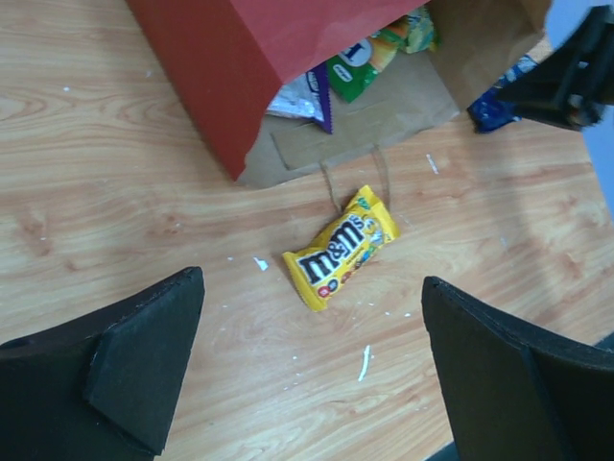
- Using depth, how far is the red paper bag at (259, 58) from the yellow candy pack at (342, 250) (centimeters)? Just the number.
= 18.4
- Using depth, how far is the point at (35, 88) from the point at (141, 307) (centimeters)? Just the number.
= 27.6
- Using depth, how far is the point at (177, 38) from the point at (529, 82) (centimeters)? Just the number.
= 37.9
